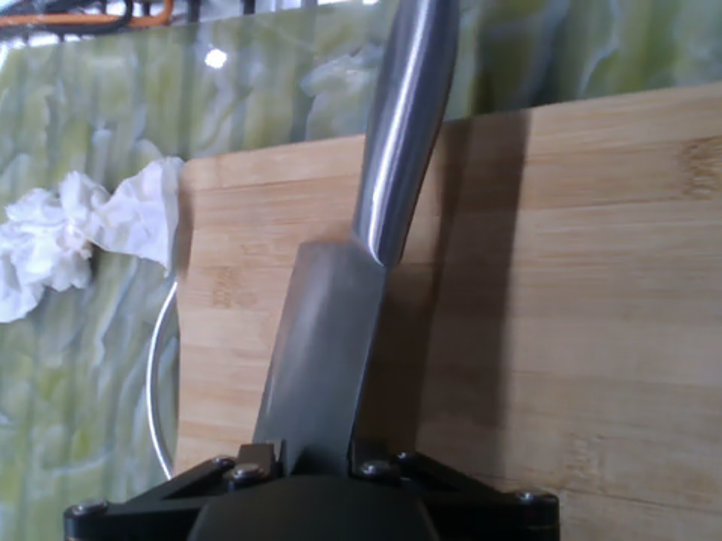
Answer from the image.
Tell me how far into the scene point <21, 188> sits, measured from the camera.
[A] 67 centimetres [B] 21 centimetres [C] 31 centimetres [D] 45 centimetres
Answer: [D] 45 centimetres
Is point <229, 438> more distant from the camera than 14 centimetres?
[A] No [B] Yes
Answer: [B] Yes
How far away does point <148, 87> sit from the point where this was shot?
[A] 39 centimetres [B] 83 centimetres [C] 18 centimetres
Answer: [A] 39 centimetres
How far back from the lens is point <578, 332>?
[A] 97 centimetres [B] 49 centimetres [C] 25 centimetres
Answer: [C] 25 centimetres
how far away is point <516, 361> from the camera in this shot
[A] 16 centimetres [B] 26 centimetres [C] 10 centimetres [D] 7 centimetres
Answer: [B] 26 centimetres
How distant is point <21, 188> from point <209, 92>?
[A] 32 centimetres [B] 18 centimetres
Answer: [B] 18 centimetres
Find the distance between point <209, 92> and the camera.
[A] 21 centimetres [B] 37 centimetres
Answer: [B] 37 centimetres
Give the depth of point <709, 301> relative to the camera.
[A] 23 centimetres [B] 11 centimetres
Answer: [A] 23 centimetres
